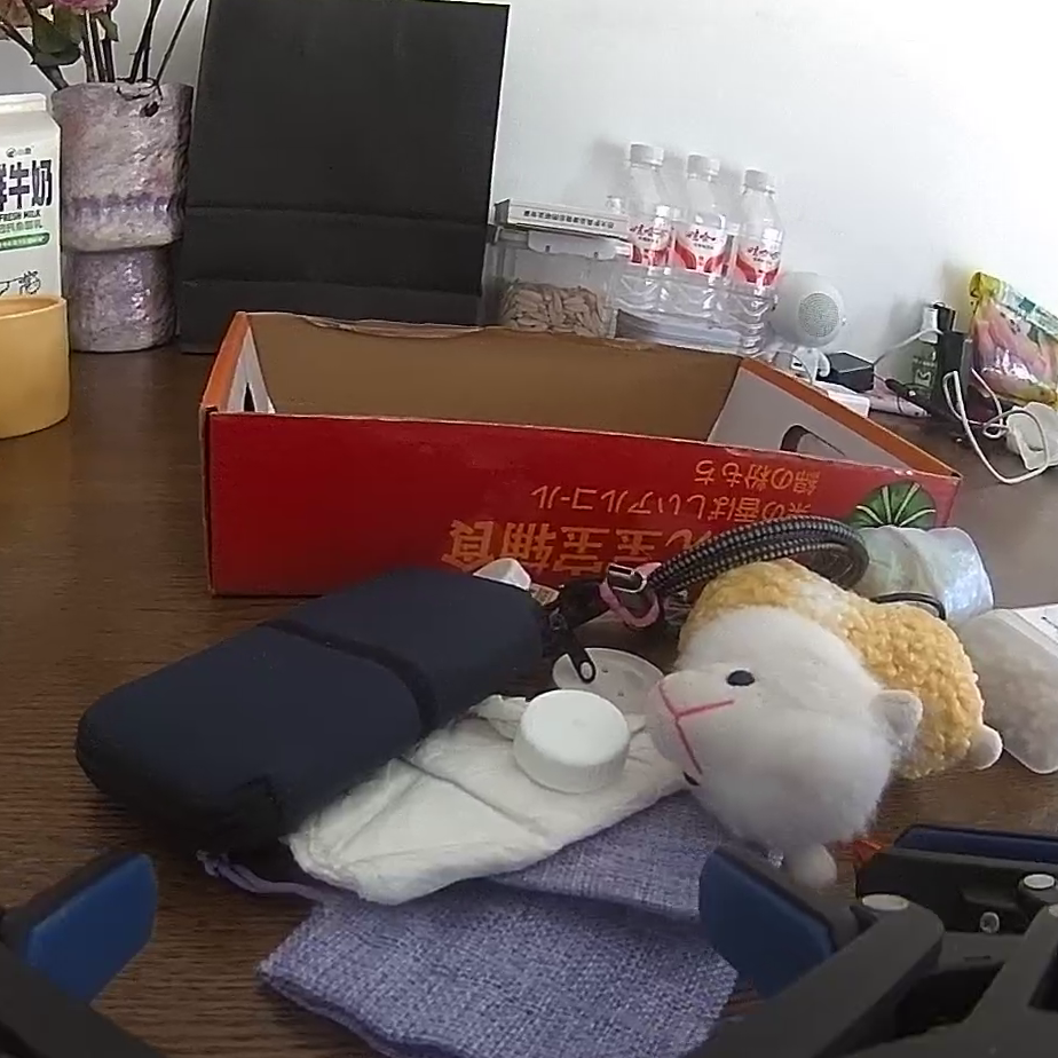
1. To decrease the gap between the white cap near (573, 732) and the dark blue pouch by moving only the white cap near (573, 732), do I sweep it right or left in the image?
left
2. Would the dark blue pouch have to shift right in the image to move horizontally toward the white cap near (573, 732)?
yes
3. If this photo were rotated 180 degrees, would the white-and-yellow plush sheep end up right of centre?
no
